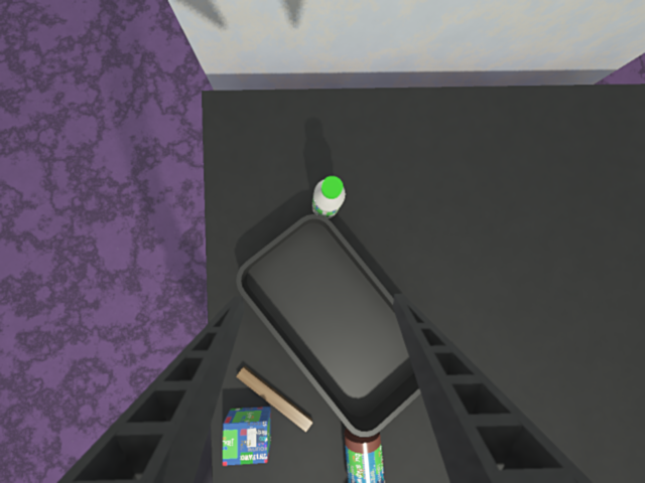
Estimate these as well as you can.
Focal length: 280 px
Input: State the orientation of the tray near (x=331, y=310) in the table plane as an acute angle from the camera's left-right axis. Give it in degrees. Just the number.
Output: 51
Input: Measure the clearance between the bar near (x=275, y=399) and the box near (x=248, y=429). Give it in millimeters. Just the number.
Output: 8
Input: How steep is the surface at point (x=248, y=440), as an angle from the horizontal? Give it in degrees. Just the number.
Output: 0
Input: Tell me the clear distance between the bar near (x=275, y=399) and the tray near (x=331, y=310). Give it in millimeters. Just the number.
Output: 49
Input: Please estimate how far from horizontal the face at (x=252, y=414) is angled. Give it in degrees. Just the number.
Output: 90
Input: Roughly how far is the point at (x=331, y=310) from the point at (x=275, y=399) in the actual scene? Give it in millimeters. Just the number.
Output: 176
